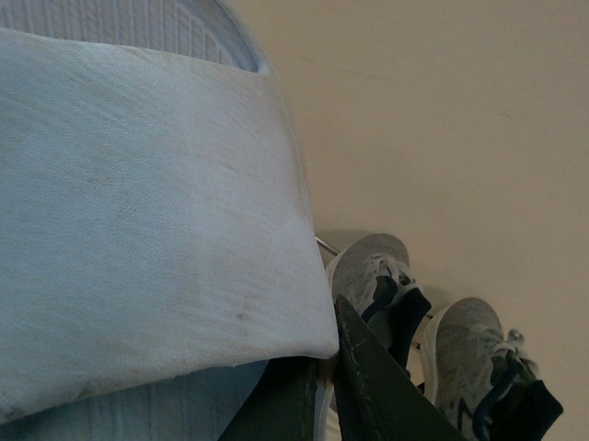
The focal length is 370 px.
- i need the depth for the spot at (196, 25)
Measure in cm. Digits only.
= 11.0
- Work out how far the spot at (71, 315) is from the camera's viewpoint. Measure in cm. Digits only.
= 5.7
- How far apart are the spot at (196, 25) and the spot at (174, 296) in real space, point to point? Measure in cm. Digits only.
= 8.8
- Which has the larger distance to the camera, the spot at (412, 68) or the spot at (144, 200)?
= spot at (412, 68)
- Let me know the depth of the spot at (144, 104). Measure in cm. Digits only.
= 7.0
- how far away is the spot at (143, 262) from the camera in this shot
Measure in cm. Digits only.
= 6.1
